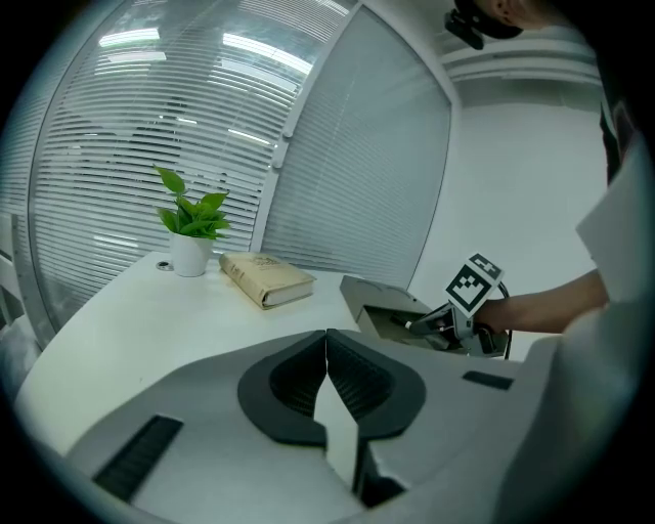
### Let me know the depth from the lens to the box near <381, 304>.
About 339mm.

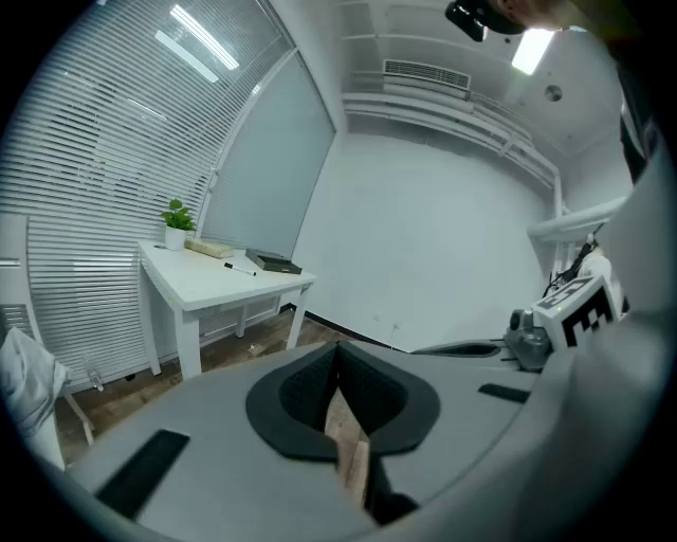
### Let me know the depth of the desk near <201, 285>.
About 351mm.

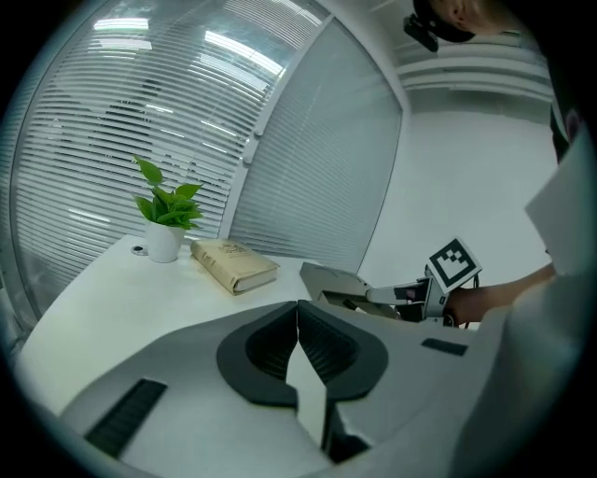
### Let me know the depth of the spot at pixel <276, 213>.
About 575mm.

